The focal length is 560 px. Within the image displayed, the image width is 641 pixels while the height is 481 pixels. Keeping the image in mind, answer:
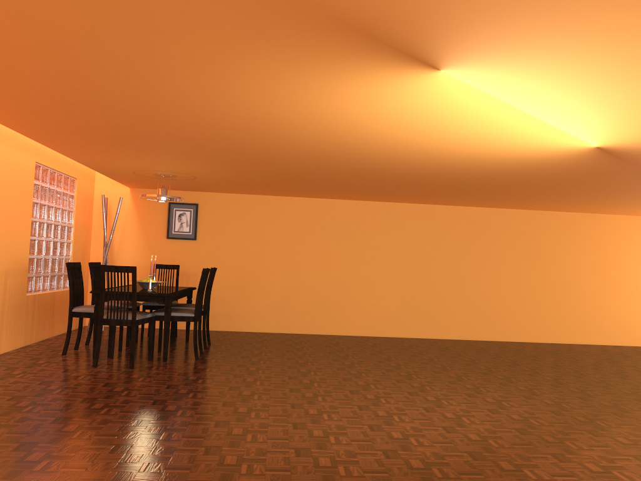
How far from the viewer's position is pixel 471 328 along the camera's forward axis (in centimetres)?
713

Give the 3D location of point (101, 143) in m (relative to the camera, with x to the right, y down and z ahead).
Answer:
(-1.64, -0.73, 4.16)

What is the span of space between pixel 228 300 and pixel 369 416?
3.90 metres

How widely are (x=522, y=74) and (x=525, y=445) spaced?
1854 mm

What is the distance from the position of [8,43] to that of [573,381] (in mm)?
4605

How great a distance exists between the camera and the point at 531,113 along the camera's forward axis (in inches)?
113

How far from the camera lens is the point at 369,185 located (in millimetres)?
5673

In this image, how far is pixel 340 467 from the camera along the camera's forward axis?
8.00ft

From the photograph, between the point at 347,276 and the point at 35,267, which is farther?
the point at 347,276

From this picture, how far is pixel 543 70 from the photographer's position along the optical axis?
2252mm

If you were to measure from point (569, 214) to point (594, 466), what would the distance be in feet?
17.3

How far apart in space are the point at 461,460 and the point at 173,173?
13.0ft

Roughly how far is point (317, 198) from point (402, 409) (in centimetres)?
394

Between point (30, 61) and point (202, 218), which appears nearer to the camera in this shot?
point (30, 61)

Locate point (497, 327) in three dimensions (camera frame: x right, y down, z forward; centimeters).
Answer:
(228, 113, 716)

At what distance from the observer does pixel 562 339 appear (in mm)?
7214

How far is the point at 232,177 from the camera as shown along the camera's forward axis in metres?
5.59

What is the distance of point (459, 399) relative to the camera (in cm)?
383

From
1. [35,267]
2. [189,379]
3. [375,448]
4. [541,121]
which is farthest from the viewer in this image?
[35,267]

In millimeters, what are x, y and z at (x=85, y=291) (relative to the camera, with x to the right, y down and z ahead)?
(-2835, 615, 6696)

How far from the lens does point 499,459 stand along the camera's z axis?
2644mm

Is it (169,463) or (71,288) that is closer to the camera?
(169,463)

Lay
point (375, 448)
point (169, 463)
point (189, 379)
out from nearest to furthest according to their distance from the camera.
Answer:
point (169, 463) < point (375, 448) < point (189, 379)
